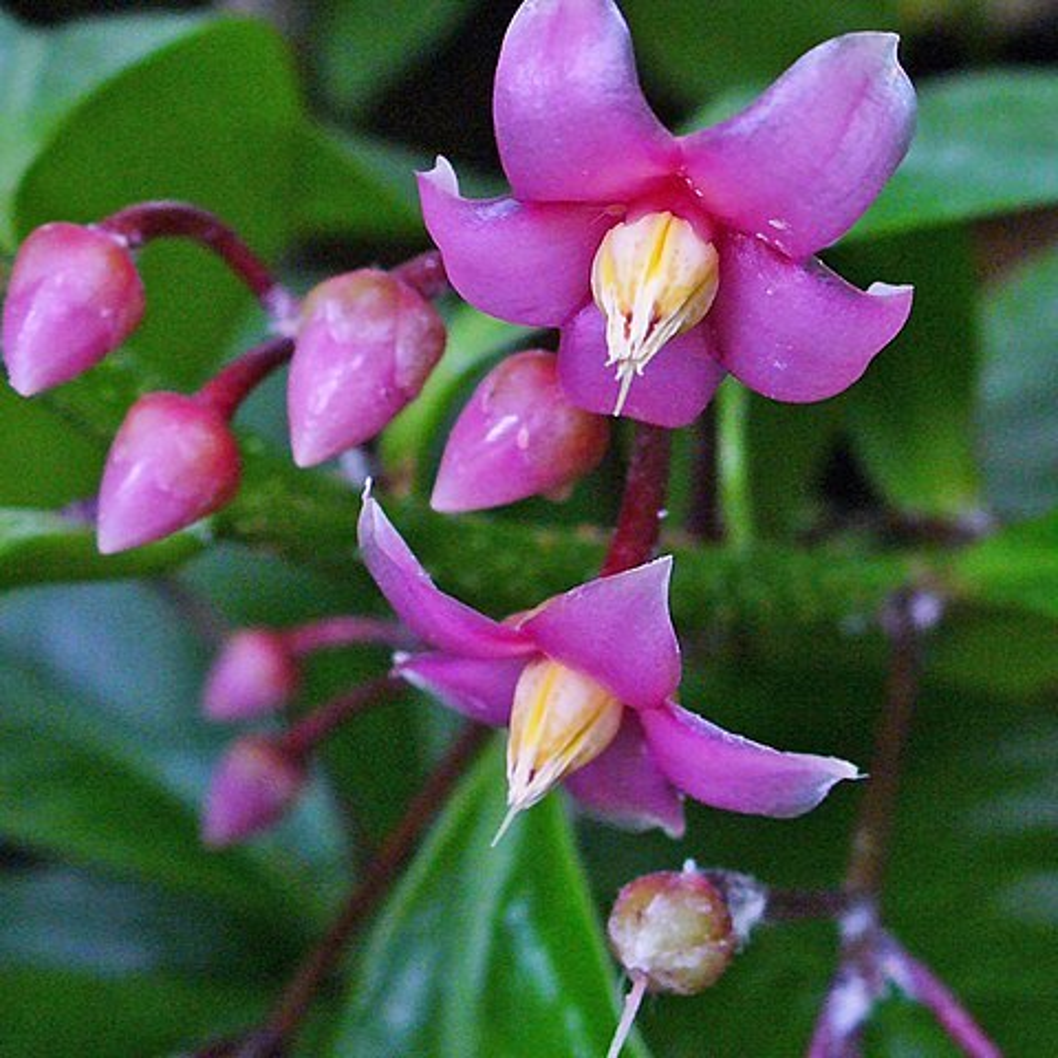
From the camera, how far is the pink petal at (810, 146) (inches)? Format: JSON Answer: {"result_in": 3.2}
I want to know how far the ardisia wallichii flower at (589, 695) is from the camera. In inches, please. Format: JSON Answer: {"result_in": 3.5}
